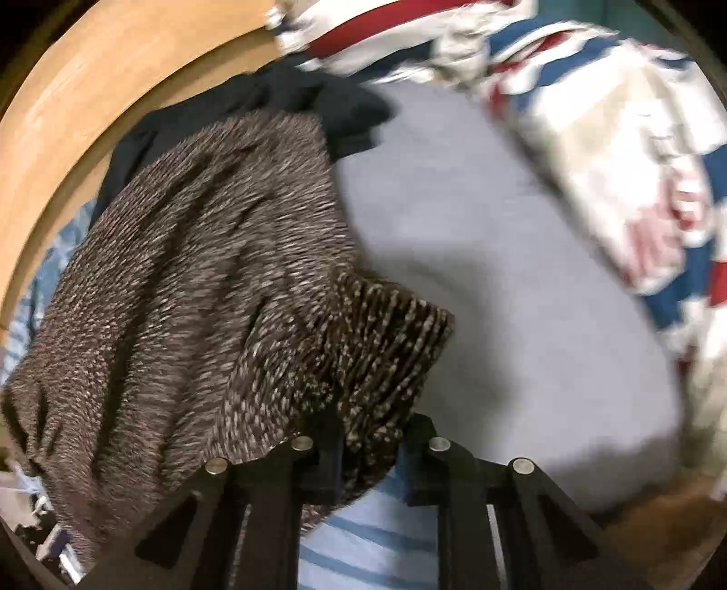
> Ranking the surface at <389, 99> and the surface at <320, 420> by distance from the camera, which comes out farther? Format: JSON
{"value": "surface at <389, 99>"}
> What's the camera's distance to the dark navy garment at <291, 95>? [cm] Format: JSON
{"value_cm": 25.9}
> Quick one: depth of the surface at <454, 532>? [cm] Format: JSON
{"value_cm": 4.1}
> how far the surface at <336, 440> from the dark navy garment at <291, 95>
[cm] Format: JSON
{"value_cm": 35.7}
> Estimate how far from the lens the surface at <171, 135> is. [cm] Format: JSON
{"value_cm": 25.8}
> The surface at <460, 304> or the surface at <336, 440>, which one's closer? Format: JSON
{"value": "surface at <336, 440>"}
